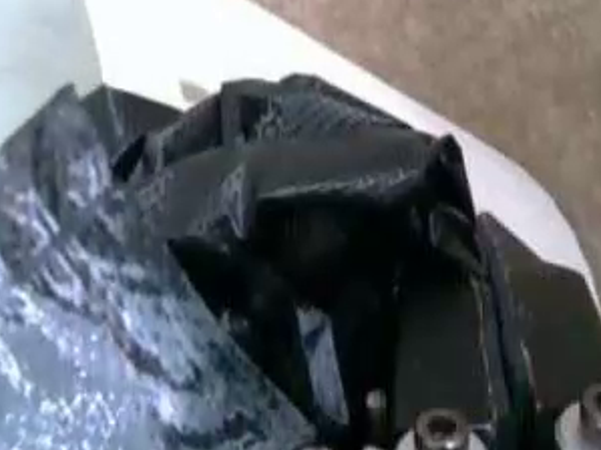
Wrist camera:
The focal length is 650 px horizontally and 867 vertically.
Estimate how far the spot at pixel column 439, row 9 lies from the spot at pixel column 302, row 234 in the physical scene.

31.9 centimetres

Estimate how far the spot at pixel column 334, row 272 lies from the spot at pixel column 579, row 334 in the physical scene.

4.2 centimetres

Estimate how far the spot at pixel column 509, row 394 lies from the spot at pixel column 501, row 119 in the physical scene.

28.7 centimetres

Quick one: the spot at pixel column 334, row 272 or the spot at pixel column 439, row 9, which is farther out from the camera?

the spot at pixel column 439, row 9

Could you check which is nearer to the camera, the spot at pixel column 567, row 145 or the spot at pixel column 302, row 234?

the spot at pixel column 302, row 234

